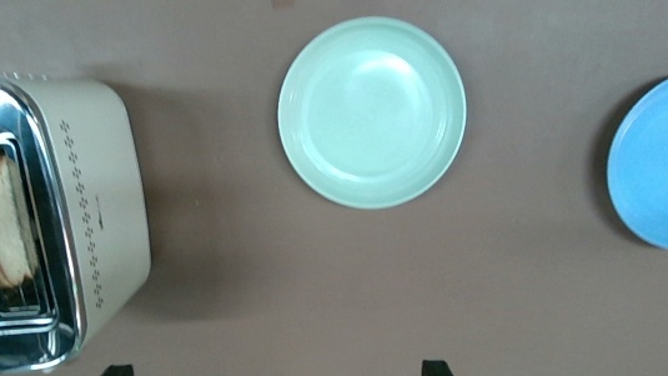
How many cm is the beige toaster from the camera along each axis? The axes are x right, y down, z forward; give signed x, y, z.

-19.5, 0.8, 43.7

